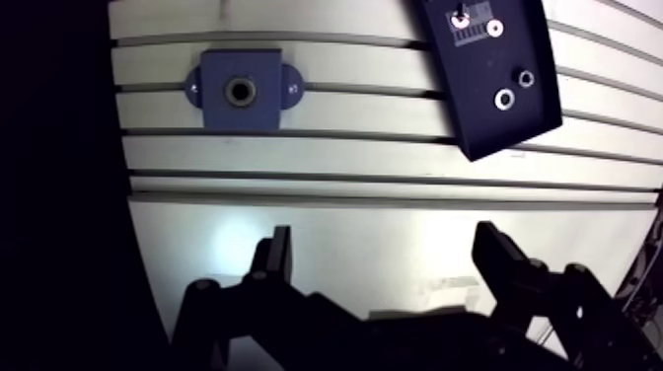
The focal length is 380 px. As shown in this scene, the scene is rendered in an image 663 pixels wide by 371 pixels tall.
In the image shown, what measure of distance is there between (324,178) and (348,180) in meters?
0.027

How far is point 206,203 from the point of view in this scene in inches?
16.21

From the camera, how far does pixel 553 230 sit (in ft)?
1.473

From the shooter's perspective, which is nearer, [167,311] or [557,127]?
[557,127]

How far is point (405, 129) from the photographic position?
388mm

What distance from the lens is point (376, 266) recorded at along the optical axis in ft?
1.523

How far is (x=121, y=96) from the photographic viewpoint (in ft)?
1.175

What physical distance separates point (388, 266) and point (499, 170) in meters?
0.183

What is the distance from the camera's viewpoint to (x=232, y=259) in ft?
1.476

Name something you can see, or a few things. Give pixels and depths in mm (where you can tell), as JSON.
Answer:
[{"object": "dark shallow tray", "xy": [482, 128], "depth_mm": 381}, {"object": "housing", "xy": [239, 92], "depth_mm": 341}, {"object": "tabletop", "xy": [375, 237], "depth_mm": 442}, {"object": "darker ring", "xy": [526, 77]}, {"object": "bright ring", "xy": [504, 98]}, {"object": "pale printed label", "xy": [478, 17]}]

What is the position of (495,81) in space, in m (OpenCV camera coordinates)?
(0.188, -0.113, 0.355)

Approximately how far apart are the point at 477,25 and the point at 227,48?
24.7 cm

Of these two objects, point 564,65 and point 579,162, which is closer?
point 564,65

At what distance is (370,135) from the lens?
398mm

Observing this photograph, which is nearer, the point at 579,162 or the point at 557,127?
the point at 557,127

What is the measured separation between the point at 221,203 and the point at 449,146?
10.24 inches

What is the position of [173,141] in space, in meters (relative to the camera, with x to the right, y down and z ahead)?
(-0.155, -0.052, 0.387)

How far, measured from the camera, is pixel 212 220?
42.2 cm
